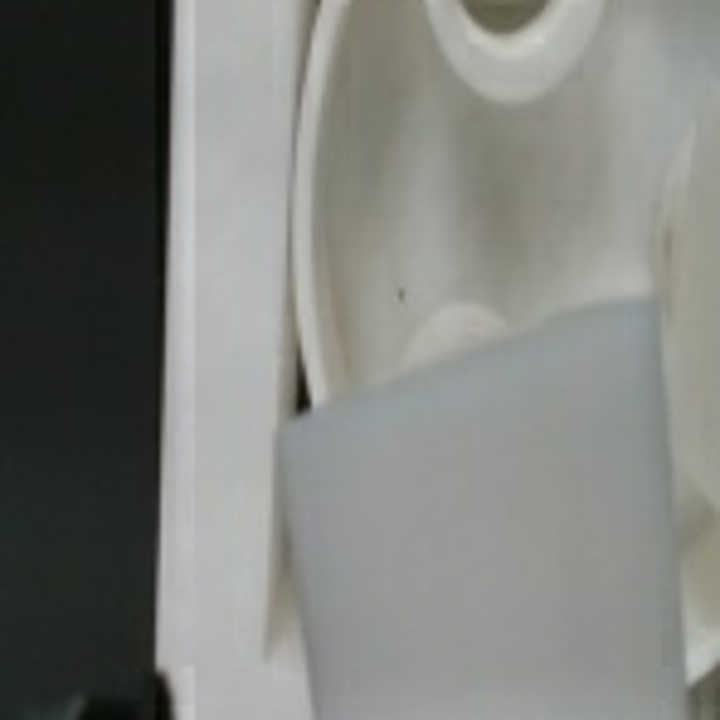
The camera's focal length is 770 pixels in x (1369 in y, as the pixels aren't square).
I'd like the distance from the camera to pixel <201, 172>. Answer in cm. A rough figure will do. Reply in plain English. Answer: The depth of pixel <201, 172> is 13 centimetres.
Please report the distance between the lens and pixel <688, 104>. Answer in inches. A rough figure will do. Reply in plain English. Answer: Pixel <688, 104> is at a depth of 6 inches.
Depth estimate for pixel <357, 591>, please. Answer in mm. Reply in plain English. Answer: The range from the camera to pixel <357, 591> is 74 millimetres.
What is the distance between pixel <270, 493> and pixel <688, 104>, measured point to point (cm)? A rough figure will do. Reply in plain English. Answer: Pixel <270, 493> and pixel <688, 104> are 9 centimetres apart.
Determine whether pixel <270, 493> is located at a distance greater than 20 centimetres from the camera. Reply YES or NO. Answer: NO.
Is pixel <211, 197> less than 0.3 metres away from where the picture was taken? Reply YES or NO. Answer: YES.
